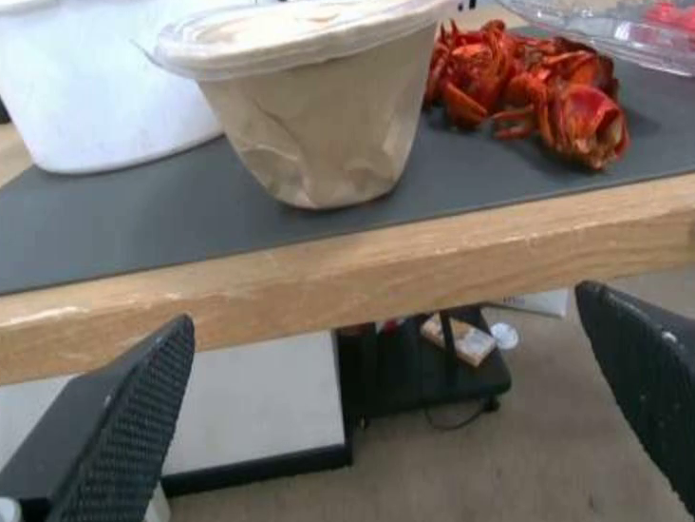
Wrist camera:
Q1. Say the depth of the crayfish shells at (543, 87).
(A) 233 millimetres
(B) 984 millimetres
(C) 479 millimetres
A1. (A) 233 millimetres

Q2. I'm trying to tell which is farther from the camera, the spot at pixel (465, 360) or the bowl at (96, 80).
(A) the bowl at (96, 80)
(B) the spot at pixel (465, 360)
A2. (B) the spot at pixel (465, 360)

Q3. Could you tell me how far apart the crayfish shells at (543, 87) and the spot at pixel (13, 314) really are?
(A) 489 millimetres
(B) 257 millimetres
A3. (B) 257 millimetres

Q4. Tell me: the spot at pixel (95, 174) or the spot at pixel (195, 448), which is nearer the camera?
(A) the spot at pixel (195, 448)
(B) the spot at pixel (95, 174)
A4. (B) the spot at pixel (95, 174)

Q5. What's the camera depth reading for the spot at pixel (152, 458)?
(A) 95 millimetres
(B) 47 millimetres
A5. (A) 95 millimetres

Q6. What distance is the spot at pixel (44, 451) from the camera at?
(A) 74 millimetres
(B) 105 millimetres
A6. (A) 74 millimetres

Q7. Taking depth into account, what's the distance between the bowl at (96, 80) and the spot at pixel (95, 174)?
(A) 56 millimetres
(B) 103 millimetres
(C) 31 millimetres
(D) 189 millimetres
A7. (A) 56 millimetres

